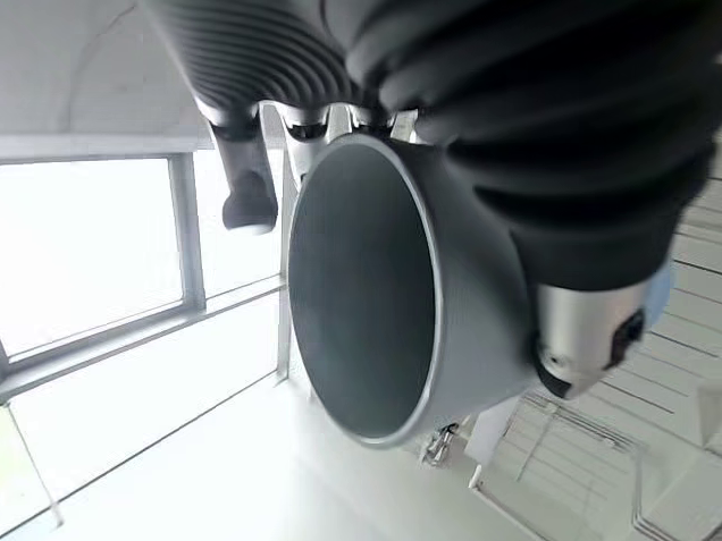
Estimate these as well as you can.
> Compute the depth of the surface at (529, 324) in camera coordinates. Give it in cm.
8
> please estimate depth for the surface at (145, 513)
Give it in cm.
142
> Estimate the distance between the camera and the surface at (699, 119). Give it in cm.
4
> how far away is the surface at (249, 170) from the camera in this shot
Give it in cm.
12
